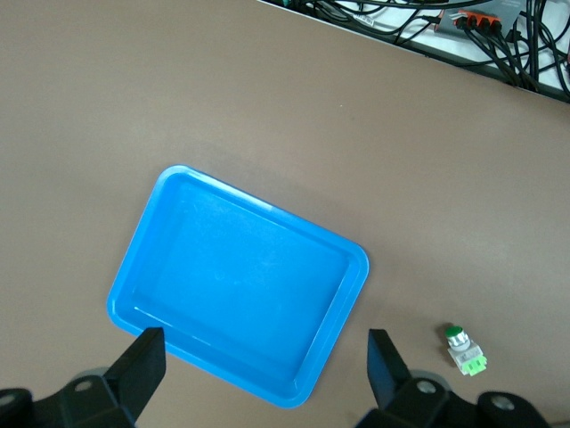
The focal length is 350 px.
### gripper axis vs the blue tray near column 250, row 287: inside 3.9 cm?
No.

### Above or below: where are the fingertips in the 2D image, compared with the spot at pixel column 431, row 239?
Below.

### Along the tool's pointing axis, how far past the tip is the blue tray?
Approx. 35.6 cm.

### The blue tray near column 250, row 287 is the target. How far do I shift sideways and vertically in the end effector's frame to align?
Left 4.7 cm, then down 7.5 cm.

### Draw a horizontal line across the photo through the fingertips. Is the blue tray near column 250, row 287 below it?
No.

